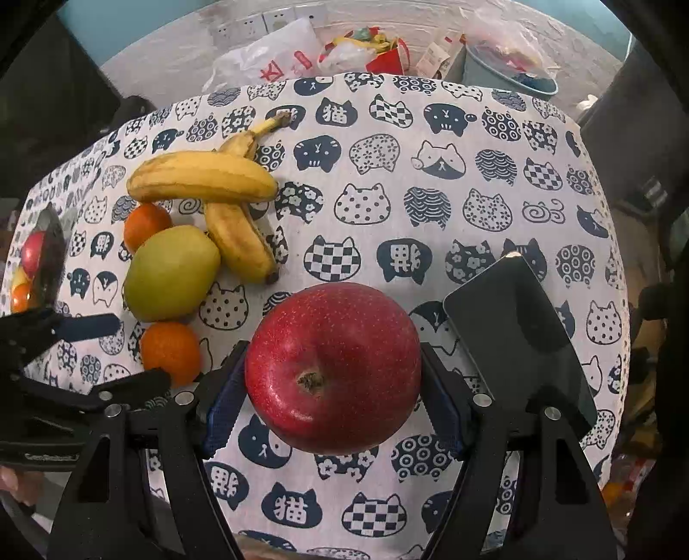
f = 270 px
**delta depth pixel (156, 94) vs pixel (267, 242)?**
It's 45.2 centimetres deeper.

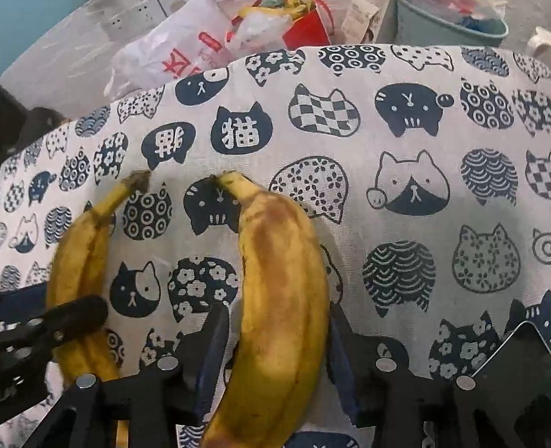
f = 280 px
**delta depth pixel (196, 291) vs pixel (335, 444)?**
It's 4.0 centimetres deeper.

